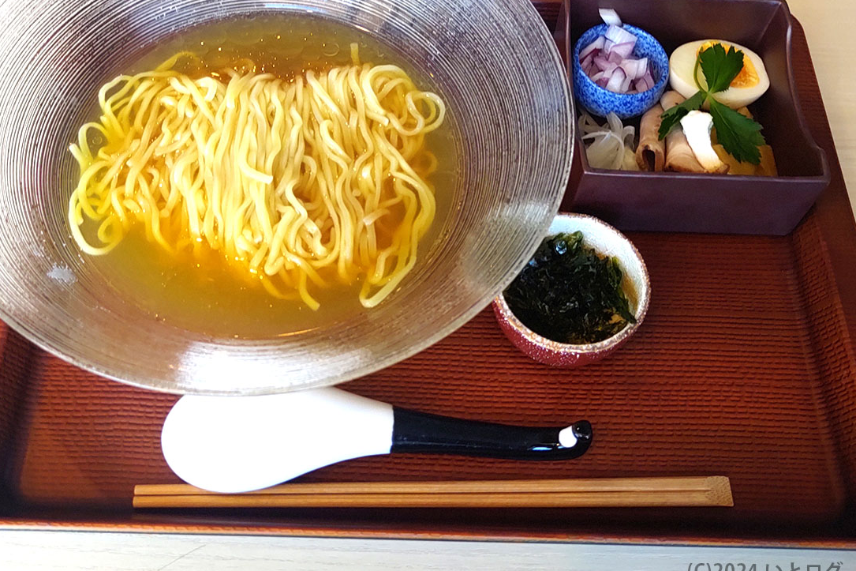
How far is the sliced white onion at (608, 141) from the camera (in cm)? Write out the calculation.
Edge pixels: (580, 132), (635, 132)
Physical size ≈ 2.8 cm
Size in pixels = 635 - 580 = 55 px
Focal length ≈ 860 px
Distance = focal length * physical size / size in pixels = 860 * 2.8 / 55 = 43.8 cm
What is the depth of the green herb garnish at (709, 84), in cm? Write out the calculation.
Edge pixels: (707, 44), (757, 165)
Physical size ≈ 6.5 cm
Size in pixels = sqrt((757 - 707)^2 + (165 - 44)^2) = 131 px
Distance = focal length * physical size / size in pixels = 860 * 6.5 / 131 = 42.7 cm
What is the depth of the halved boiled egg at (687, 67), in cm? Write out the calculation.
Edge pixels: (669, 62), (769, 83)
Physical size ≈ 5.4 cm
Size in pixels = sqrt((769 - 669)^2 + (83 - 62)^2) = 102 px
Distance = focal length * physical size / size in pixels = 860 * 5.4 / 102 = 45.5 cm
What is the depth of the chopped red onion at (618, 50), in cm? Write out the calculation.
Edge pixels: (614, 10), (614, 93)
Physical size ≈ 4.4 cm
Size in pixels = 93 - 10 = 83 px
Distance = focal length * physical size / size in pixels = 860 * 4.4 / 83 = 45.6 cm
